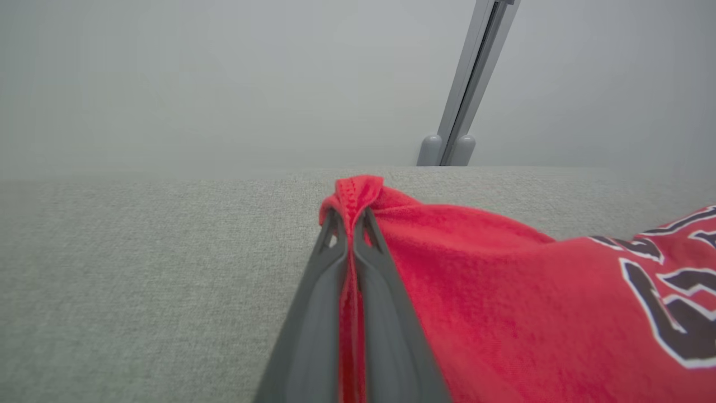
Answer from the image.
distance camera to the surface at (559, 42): 0.438 m
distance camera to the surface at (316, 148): 0.548 m
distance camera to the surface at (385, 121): 0.516 m
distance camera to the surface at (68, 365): 0.123 m
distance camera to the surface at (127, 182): 0.242 m
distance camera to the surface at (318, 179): 0.256 m
